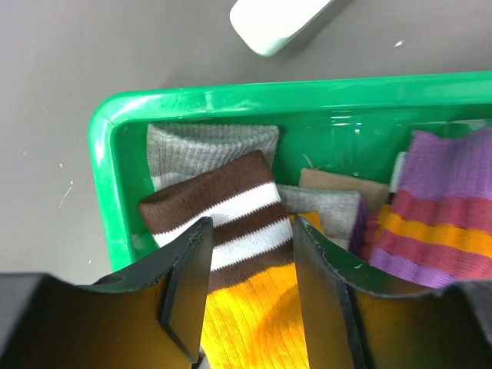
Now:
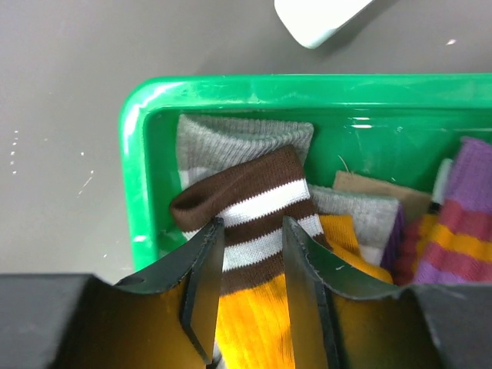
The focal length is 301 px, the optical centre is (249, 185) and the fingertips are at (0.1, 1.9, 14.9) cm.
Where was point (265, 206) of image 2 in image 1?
[236, 210]
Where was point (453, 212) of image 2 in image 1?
[405, 201]
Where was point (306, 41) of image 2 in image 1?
[261, 50]
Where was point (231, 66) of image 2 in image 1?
[197, 76]
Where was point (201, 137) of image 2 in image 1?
[169, 145]
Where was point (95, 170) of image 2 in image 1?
[74, 180]
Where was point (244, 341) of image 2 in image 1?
[224, 335]
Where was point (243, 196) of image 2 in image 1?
[215, 199]
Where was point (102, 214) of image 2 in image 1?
[84, 222]
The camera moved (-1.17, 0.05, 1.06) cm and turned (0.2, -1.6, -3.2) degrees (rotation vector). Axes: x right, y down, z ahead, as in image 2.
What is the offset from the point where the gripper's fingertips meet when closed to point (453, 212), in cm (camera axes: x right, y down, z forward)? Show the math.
Same point in image 1: (405, 201)
Lens distortion: small
With the camera's turn undone = (405, 201) rotated by (-0.2, 1.6, 3.2) degrees = (415, 211)
Parallax in x = 415 − 453 = -38 px
Pixels from centre = 415 − 249 = 166 px
Depth = (focal length × move right − pixels from centre × move ahead) / parallax = (301 × (-1.17) − 166 × 1.06) / (-38) = (-352.17 − 175.96) / (-38) = -528.13 / (-38) = 13.9 cm
Right of the camera = (x − centre x) × depth / focal length = (453 − 249) × 13.9 / 301 = 9.4 cm
Down from the camera = (y − centre y) × depth / focal length = (212 − 185) × 13.9 / 301 = 1.2 cm
From the fingertips = (right, down, depth) − fingertips = (9.4, 1.2, 13.9) − (0.1, 1.9, 14.9) = (9.3, -0.7, -1.0) cm
Between the fingers? no
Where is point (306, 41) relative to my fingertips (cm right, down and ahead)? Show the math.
Same point in image 1: (261, 50)
Lens distortion: small
With the camera's turn undone = (261, 50) rotated by (-0.2, 1.6, 3.2) degrees = (277, 52)
Parallax in x = 277 − 306 = -29 px
Pixels from centre = 277 − 249 = 28 px
Depth = (focal length × move right − pixels from centre × move ahead) / parallax = (301 × (-1.17) − 28 × 1.06) / (-29) = (-352.17 − 29.68) / (-29) = -381.85 / (-29) = 13.2 cm
Right of the camera = (x − centre x) × depth / focal length = (306 − 249) × 13.2 / 301 = 2.5 cm
Down from the camera = (y − centre y) × depth / focal length = (41 − 185) × 13.2 / 301 = -6.3 cm
From the fingertips = (right, down, depth) − fingertips = (2.5, -6.3, 13.2) − (0.1, 1.9, 14.9) = (2.4, -8.2, -1.7) cm
Between the fingers? no
